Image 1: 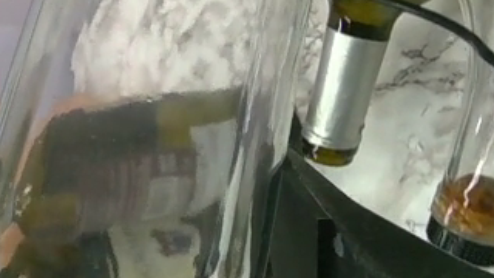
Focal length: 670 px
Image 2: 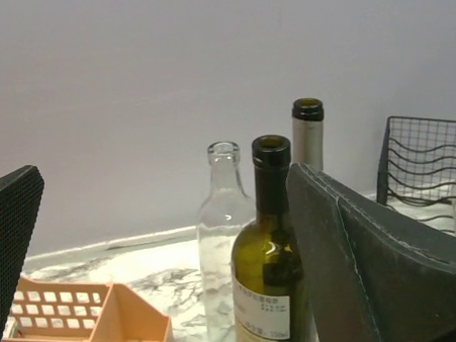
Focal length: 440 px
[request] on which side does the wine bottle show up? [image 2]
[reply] right
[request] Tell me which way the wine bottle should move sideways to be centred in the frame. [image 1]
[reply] right
